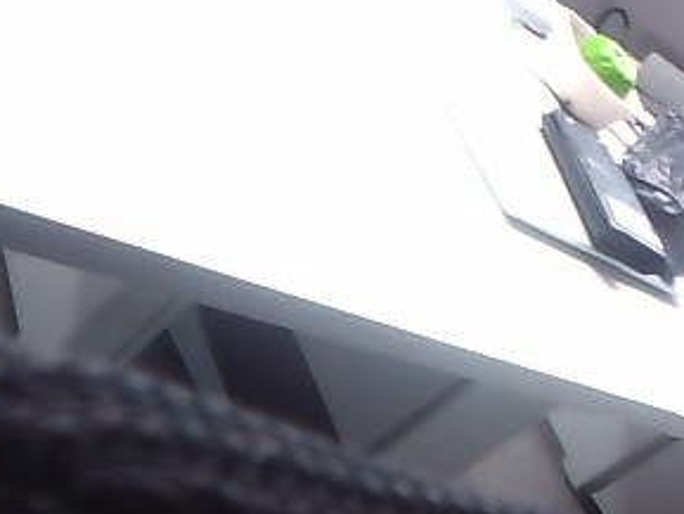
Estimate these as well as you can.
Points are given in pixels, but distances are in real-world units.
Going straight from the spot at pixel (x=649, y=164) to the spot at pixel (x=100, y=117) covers 893 mm.
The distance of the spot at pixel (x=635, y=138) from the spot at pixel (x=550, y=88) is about 161 mm.
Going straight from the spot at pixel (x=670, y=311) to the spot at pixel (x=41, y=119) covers 740 mm.
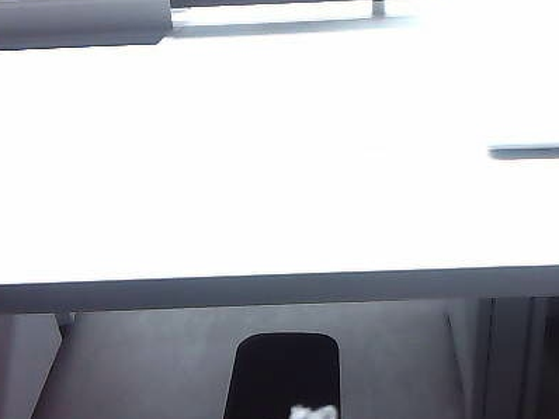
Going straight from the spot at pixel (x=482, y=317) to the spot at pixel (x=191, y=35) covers 726 mm.
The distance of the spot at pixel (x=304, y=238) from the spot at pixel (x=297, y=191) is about 74 mm.
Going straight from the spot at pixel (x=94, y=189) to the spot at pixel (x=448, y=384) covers 1153 mm.
